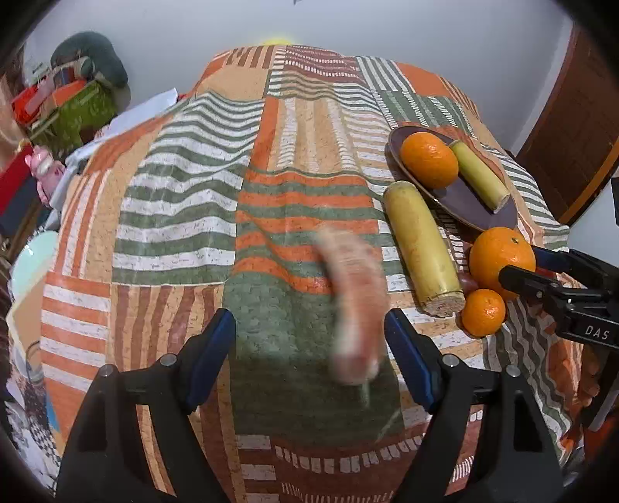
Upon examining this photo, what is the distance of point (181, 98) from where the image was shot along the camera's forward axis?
554mm

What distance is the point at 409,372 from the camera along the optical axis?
0.074 metres

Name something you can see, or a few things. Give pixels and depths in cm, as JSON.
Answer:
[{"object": "wrapped pink fruit", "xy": [354, 306], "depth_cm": 14.2}]

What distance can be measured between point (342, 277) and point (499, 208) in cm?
22.5

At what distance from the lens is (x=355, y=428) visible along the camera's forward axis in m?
0.102

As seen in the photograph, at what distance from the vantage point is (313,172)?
0.216m

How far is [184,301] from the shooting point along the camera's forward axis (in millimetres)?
144

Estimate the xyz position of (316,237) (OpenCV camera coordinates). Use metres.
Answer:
(0.005, -0.009, 0.181)

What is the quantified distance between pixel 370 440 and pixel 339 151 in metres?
0.247

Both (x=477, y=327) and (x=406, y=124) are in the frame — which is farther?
(x=406, y=124)

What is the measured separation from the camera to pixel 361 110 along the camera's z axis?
32.1 cm

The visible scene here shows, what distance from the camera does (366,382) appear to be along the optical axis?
4.74 inches

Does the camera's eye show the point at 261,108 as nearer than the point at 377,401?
No

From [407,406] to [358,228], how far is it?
13.6 centimetres

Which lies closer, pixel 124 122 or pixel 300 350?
pixel 300 350

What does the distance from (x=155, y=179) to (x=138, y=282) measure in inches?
3.62

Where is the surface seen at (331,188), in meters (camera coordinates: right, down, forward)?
(0.019, -0.054, 0.206)

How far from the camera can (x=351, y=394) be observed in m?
0.115
